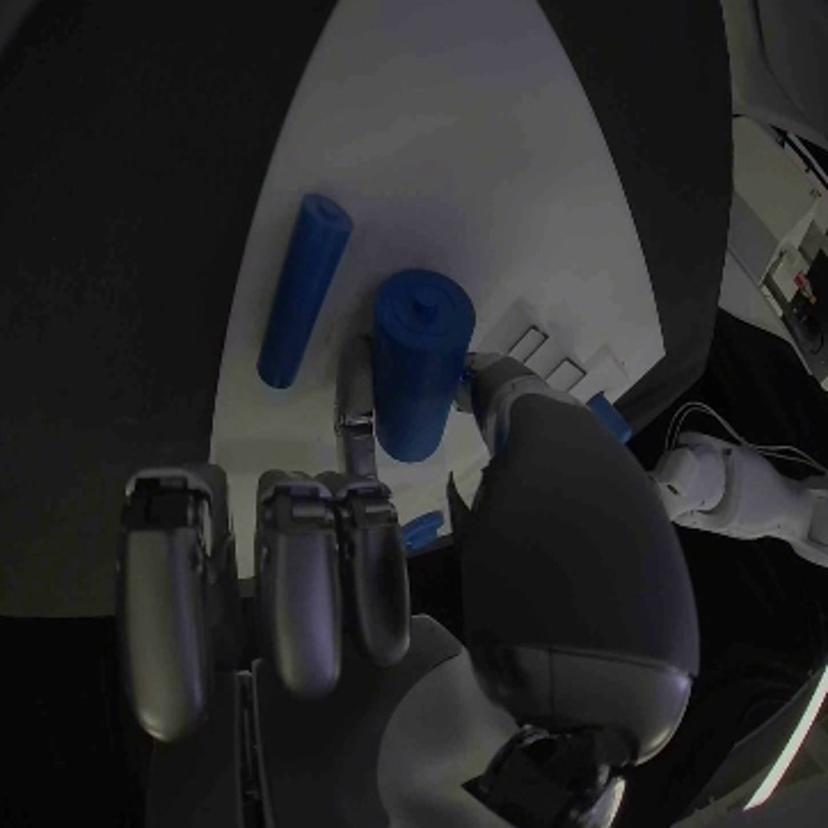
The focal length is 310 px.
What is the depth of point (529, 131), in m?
0.074
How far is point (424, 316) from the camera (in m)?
0.092
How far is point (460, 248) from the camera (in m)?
0.101
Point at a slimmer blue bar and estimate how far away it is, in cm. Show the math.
Location: (303, 289)
Endpoints: (270, 387), (331, 202)
Size in pixels = sqrt((331 - 270)**2 + (387 - 202)**2) = 195 px
True size ~ 5.0 cm
Distance from the camera = focal length * true size / size in pixels = 310 * 5.0 / 195 = 7.9 cm
